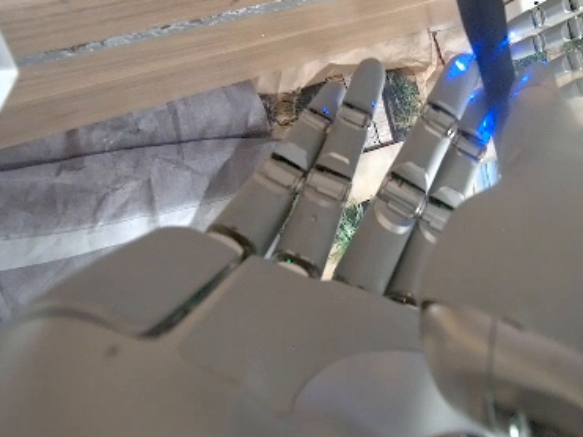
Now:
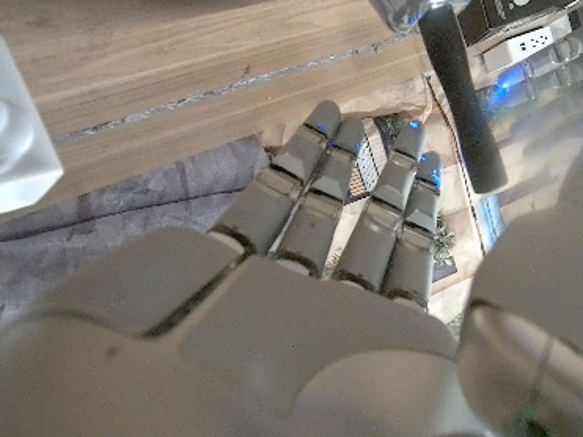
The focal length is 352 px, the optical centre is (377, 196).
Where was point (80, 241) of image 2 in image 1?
[69, 177]
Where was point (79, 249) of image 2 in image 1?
[68, 185]
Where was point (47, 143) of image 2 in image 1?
out of view
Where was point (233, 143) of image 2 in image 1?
[227, 88]
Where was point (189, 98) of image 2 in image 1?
[174, 24]
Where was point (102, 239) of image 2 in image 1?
[92, 177]
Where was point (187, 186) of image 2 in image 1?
[179, 129]
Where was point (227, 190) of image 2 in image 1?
[220, 137]
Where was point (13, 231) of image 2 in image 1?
out of view
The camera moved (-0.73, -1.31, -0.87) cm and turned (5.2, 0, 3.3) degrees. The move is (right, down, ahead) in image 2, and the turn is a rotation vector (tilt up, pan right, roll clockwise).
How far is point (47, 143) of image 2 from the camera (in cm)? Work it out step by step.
In image 1: out of view, so can't triangulate
Depth ≈ 13.3 cm
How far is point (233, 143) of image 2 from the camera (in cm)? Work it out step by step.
In image 1: (227, 88)
Lens distortion: small, but non-square pixels can throw off triangulation
Depth ≈ 53.4 cm
